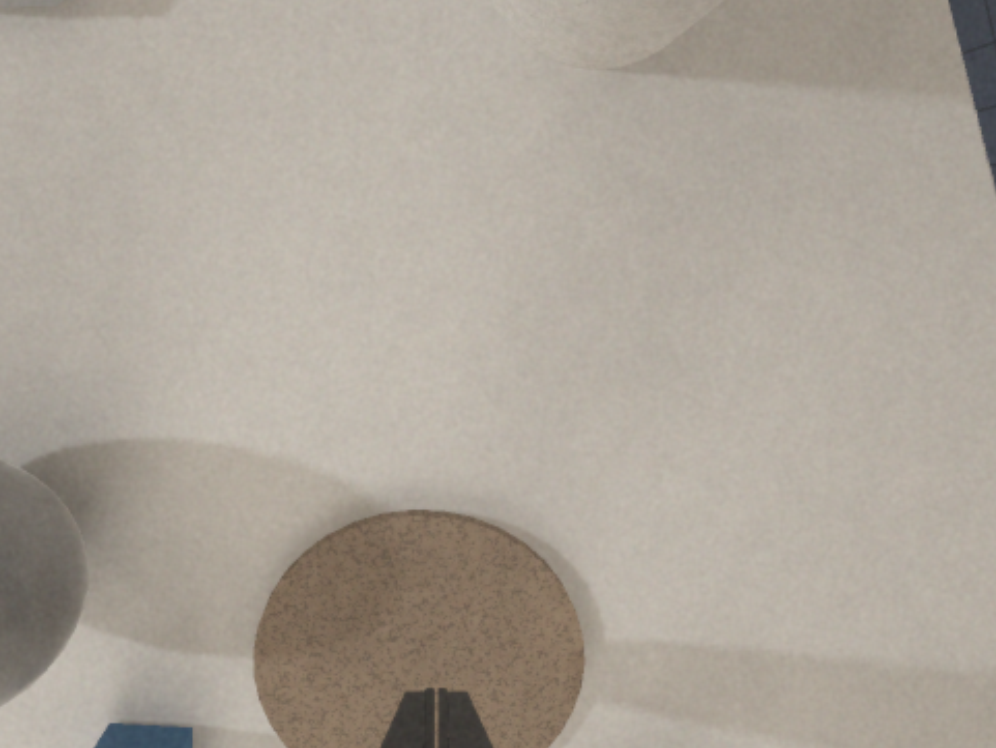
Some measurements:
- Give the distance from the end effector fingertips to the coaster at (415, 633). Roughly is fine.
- The coaster at (415, 633) is located 26mm from the end effector's fingertips.
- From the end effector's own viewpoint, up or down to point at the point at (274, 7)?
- From the wrist cam's viewpoint, getting the tool on the point at (274, 7) means going up.
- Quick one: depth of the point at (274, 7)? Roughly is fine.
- The camera sees the point at (274, 7) at a depth of 132mm.
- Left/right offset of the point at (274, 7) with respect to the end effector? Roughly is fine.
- The sideways correction needed to align the end effector with the point at (274, 7) is 33mm to the left.
